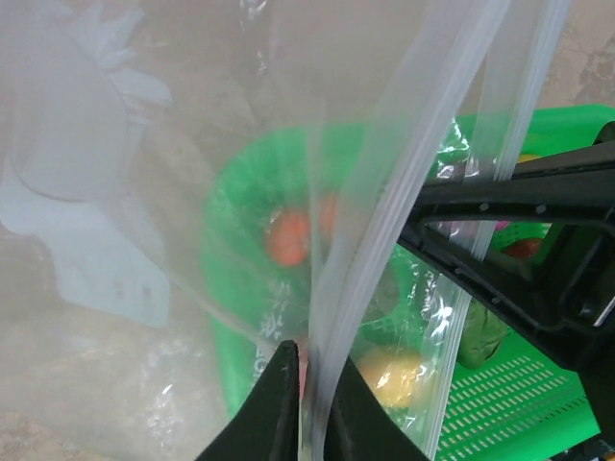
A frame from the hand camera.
i need the depth for the surface at column 211, row 16
Measure in mm. Tell me briefly. -> Maybe 289 millimeters.
Compute the depth of the surface at column 34, row 382 in camera coordinates. Measure in mm. Tell me briefly. -> Depth: 260 millimeters.
Give me the range from the camera to the surface at column 52, row 185. Measure in mm. Tell me briefly. -> 259 millimeters from the camera.
I need to know: is the surface at column 190, row 69 over 160 millimeters from the camera? -> yes
If you stretched a string from the surface at column 203, row 173 straight to the surface at column 184, row 390, how long would it be in mm? Tell me briefly. -> Straight line: 171 millimeters.
How far does the camera sit from the surface at column 203, row 173 in mm? Tell me briefly. -> Approximately 292 millimeters.
So how far away from us is the surface at column 184, row 390 in this picture in mm? Tell me briefly. -> Approximately 293 millimeters.
